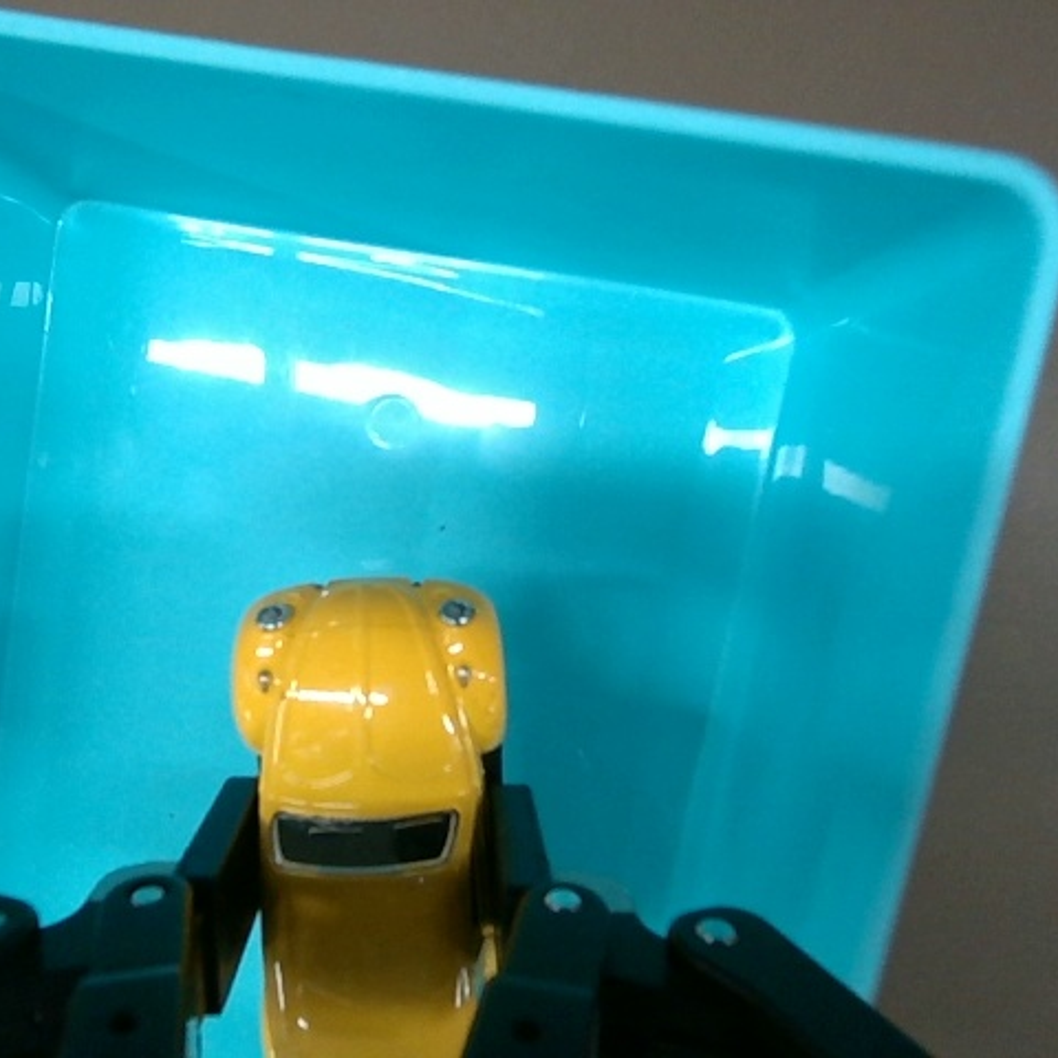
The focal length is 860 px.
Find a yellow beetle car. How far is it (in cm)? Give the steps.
Location: (366, 682)
Edge pixels: (261, 818), (479, 818)
Size in pixels = 479 - 261 = 218 px
Physical size ≈ 3.5 cm
Depth = focal length · physical size / size in pixels = 860 · 3.5 / 218 = 13.8 cm
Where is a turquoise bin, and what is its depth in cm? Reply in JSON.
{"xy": [126, 331], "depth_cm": 26.1}
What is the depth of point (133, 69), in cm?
15.4
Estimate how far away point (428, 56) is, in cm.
24.4
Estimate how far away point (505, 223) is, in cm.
20.9
